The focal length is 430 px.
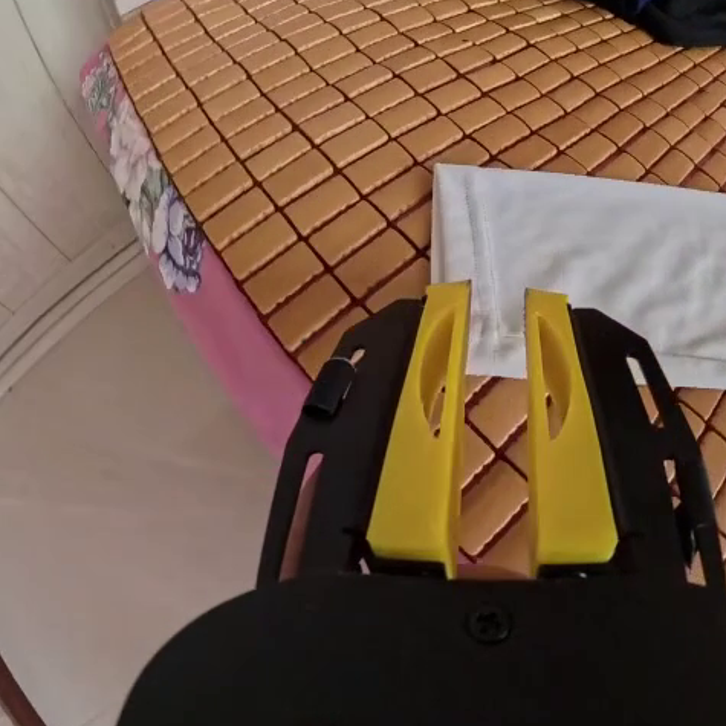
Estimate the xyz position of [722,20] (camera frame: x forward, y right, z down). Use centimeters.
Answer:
(25.5, 37.9, -38.6)

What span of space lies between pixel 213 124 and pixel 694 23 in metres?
0.486

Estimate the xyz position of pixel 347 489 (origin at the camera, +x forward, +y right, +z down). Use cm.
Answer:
(7.7, -0.3, 2.2)

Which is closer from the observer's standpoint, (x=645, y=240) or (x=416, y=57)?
(x=645, y=240)

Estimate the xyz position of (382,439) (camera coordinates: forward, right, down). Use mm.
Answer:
(83, 3, 14)

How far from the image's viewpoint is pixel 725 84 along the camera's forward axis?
0.259 meters

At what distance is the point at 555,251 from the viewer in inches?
8.53

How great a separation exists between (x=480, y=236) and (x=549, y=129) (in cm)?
11.4

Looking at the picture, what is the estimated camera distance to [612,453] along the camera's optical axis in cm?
6.8

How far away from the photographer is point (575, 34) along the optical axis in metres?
0.282

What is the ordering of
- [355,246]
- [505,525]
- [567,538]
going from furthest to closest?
[355,246], [505,525], [567,538]

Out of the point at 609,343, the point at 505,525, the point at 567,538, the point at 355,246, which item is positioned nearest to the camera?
the point at 567,538

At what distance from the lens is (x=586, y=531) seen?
6.1cm

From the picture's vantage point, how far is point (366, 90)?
0.268 m

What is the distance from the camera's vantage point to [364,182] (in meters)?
0.243

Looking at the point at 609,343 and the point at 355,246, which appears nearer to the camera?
the point at 609,343

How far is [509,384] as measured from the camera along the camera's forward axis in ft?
0.669

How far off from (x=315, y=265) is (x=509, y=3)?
1.099 ft

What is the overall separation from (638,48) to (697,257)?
261 mm

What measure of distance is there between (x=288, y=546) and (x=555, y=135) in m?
0.292

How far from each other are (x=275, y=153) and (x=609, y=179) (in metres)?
0.221

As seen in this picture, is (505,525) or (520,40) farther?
(520,40)

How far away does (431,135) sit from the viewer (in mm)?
251
